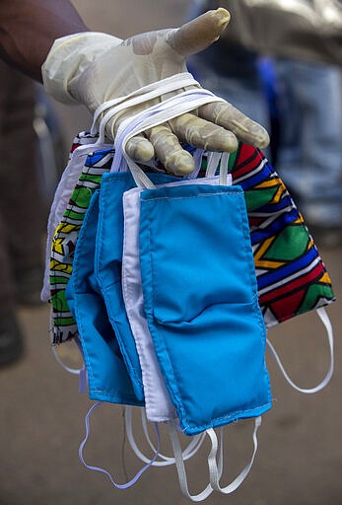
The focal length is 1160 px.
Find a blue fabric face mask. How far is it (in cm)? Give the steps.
Pixel: (203, 303)
Edges: (183, 186), (223, 423)
Apparent size = sqrt((223 - 183)**2 + (423 - 186)**2) = 240 px
Actual size ~ 19.0 cm
Depth = focal length * actual size / apparent size = 1160 * 19.0 / 240 = 91.8 cm
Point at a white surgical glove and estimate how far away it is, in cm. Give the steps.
Pixel: (139, 69)
Edges: (52, 45), (267, 138)
Apparent size = sqrt((267 - 52)**2 + (138 - 45)**2) = 234 px
Actual size ~ 19.0 cm
Depth = focal length * actual size / apparent size = 1160 * 19.0 / 234 = 94.2 cm
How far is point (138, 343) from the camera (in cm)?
92.3
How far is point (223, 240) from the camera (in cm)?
93.1
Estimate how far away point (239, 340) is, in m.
0.933
